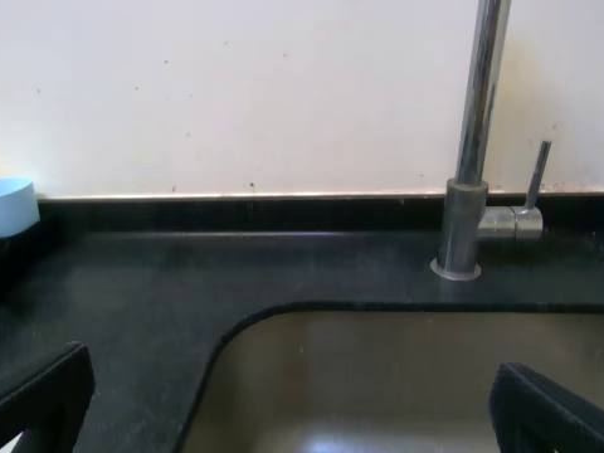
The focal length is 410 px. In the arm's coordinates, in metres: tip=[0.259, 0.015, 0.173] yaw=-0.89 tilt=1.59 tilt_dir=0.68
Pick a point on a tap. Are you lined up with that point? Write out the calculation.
Tap: pixel (472, 139)
Going straight down, the gripper lands: below the image
Error right in the image ≈ 0.161 m
Error up in the image ≈ 0.311 m
Image right, in the arm's axes = (cos(yaw), sin(yaw)) = (cos(-0.89), sin(-0.89)) = (0.629, -0.777)
Image up, in the arm's axes = (-sin(yaw), cos(yaw)) = (0.777, 0.629)
Move = error right × image right + error up × image up = 0.161 × (0.629, -0.777) + 0.311 × (0.777, 0.629) = (0.343, 0.071) m
New position = tip + move = (0.259, 0.015) + (0.343, 0.071) = (0.602, 0.086) m
Distance to move = √(0.343² + 0.071²) = 0.350 m
Lined up (within 0.02 m)? 0.350 ≥ 0.02, so no
